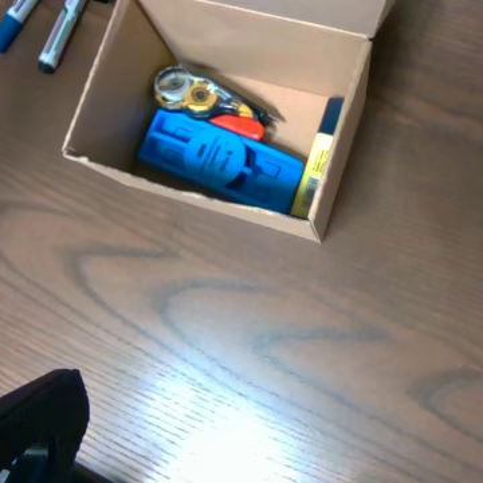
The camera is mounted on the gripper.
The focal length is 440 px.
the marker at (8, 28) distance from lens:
17.3 in
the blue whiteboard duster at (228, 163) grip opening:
2.0 in
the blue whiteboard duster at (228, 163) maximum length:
5.5 in
